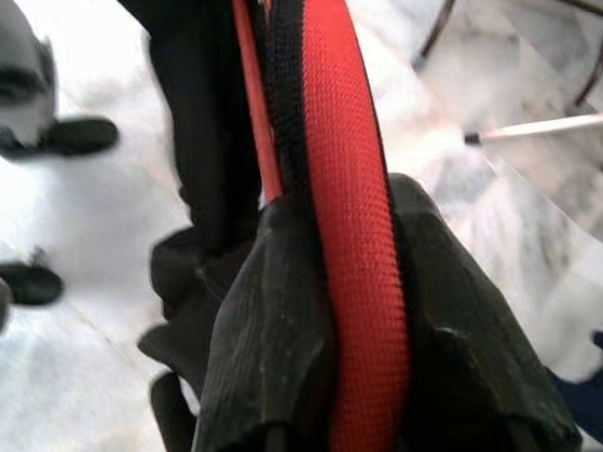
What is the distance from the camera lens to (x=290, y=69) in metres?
0.067

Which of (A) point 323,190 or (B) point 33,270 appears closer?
(A) point 323,190

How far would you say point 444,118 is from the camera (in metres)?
1.016

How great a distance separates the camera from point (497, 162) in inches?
41.31

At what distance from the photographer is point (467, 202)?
1017 millimetres

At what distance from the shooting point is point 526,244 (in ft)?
3.454

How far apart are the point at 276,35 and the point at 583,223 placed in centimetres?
126.8

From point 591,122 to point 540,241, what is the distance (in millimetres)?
320

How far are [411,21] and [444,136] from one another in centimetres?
27.7

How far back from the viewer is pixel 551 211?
108.4cm

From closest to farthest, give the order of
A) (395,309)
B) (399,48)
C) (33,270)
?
(395,309)
(33,270)
(399,48)

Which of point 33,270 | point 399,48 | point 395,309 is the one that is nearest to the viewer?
point 395,309

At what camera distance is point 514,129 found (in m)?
0.952

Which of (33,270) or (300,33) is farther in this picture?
(33,270)

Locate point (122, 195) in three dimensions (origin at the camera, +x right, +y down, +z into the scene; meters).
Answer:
(-0.328, -0.055, 0.811)

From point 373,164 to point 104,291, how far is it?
819 millimetres

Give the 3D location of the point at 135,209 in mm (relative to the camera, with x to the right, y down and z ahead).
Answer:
(-306, -30, 816)

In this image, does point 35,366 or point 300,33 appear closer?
point 300,33

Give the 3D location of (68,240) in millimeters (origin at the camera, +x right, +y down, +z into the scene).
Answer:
(-409, 25, 777)

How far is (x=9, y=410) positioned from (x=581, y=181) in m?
1.343

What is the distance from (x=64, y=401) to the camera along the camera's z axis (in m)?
0.762

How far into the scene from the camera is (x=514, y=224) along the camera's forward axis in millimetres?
1047

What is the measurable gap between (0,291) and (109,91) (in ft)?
1.526
